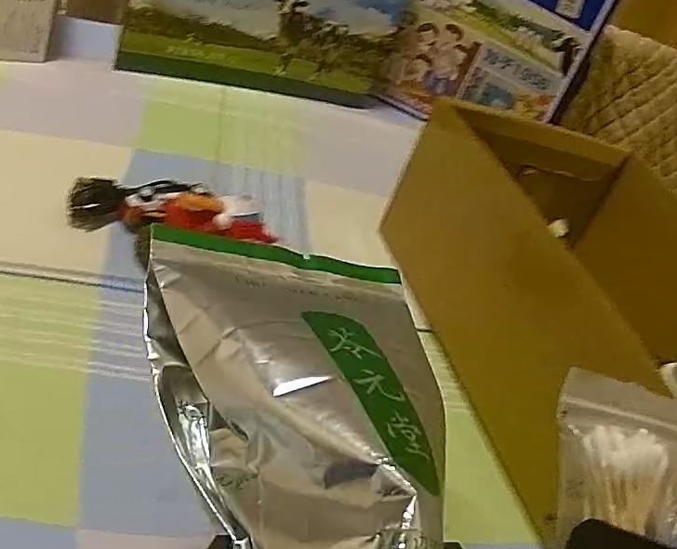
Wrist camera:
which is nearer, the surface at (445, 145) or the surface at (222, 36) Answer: the surface at (445, 145)
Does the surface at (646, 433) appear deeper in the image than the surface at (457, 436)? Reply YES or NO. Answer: NO
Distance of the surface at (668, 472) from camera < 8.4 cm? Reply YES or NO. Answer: NO
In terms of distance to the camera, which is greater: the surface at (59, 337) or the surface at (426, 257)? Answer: the surface at (426, 257)
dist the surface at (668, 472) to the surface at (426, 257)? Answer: about 29.6 cm
